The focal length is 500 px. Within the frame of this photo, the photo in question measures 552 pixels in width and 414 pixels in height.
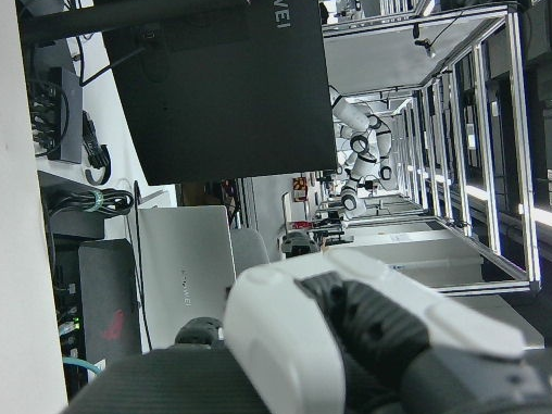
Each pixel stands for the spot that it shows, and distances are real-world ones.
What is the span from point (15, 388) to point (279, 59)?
52.5cm

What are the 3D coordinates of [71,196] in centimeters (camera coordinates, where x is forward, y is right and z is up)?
(70.0, -28.9, 1.5)

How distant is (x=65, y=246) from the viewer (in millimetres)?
728

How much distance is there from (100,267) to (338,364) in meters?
0.754

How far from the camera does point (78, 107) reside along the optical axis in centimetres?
77.2

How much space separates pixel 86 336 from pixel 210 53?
0.452 metres

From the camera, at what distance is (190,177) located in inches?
33.61

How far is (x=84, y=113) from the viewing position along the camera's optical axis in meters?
0.828

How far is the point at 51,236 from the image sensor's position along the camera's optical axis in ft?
2.054

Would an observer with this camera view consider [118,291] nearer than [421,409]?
No

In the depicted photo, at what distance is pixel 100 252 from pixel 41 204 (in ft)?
0.627

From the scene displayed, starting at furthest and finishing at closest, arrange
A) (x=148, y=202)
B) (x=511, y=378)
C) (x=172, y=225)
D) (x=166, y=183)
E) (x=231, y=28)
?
(x=148, y=202) → (x=172, y=225) → (x=166, y=183) → (x=231, y=28) → (x=511, y=378)

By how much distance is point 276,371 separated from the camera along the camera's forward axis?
0.083m

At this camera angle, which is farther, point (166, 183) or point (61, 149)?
point (166, 183)

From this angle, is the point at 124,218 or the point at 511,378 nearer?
the point at 511,378

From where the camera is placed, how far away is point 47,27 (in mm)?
652

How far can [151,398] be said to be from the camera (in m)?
0.090

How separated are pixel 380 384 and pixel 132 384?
46mm

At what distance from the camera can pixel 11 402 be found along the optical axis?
1.673ft

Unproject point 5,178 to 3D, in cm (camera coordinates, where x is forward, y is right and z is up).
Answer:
(53.5, -29.4, 3.1)

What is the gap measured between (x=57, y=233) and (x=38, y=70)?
9.34 inches

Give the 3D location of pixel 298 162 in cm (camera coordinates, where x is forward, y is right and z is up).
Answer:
(78.9, 3.5, 7.0)

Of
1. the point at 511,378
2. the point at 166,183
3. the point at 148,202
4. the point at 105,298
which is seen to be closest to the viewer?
the point at 511,378
